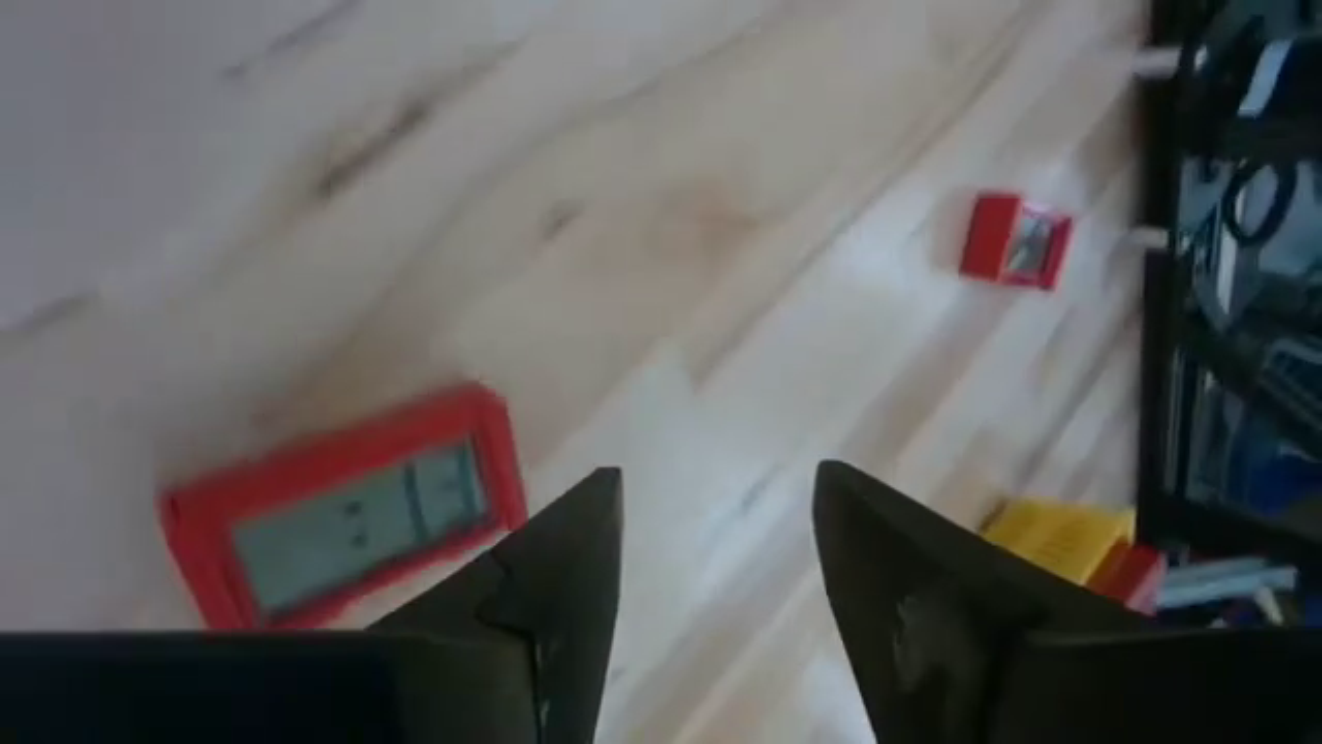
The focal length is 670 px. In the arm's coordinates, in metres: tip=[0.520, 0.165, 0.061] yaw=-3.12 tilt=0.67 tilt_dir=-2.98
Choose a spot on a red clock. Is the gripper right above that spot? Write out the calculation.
Red clock: pixel (315, 523)
Going straight down, the gripper lands at: (527, 398)
Gap right in the image ≈ -0.052 m
Gap up in the image ≈ -0.014 m
Image right, in the arm's axes = (cos(yaw), sin(yaw)) = (cos(-3.12), sin(-3.12)) = (-1.000, -0.022)
Image up, in the arm's axes = (-sin(yaw), cos(yaw)) = (0.022, -1.000)
Move = gap right · image right + gap up · image up = -0.052 · (-1.000, -0.022) + (-0.014) · (0.022, -1.000) = (0.052, 0.015) m
New position = tip + move = (0.520, 0.165) + (0.052, 0.015) = (0.572, 0.180) m
Length of the move = √(0.052² + 0.015²) = 0.054 m
Lined up (within 0.02 m)? 0.054 ≥ 0.02, so no
